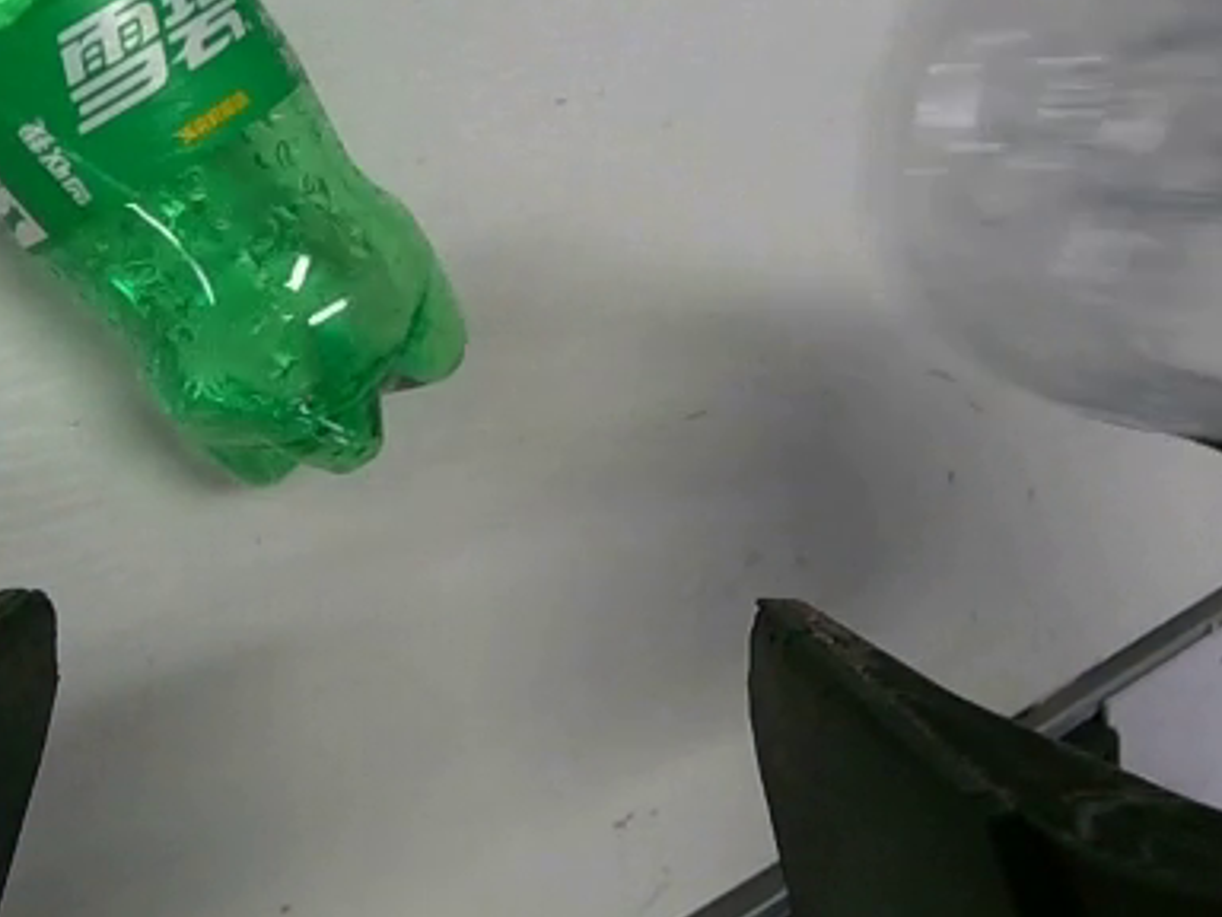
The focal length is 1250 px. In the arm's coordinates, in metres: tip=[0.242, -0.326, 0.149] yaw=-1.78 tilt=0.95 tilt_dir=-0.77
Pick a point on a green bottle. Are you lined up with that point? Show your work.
Green bottle: pixel (71, 27)
Where the gripper would land, going straight down: (37, 499)
Error right in the picture ≈ -0.012 m, ignoring height (the point only appears right of the landing spot because of the viewpoint)
Error up in the picture ≈ 0.080 m
Picture right, in the arm's axes = (cos(yaw), sin(yaw)) = (cos(-1.78), sin(-1.78)) = (-0.208, -0.978)
Picture up, in the arm's axes = (-sin(yaw), cos(yaw)) = (0.978, -0.208)
Move = error right × picture right + error up × picture up = -0.012 × (-0.208, -0.978) + 0.080 × (0.978, -0.208) = (0.081, -0.005) m
New position = tip + move = (0.242, -0.326) + (0.081, -0.005) = (0.323, -0.331) m
Length of the move = √(0.081² + (-0.005)²) = 0.081 m
Lined up (within 0.02 m)? 0.081 ≥ 0.02, so no
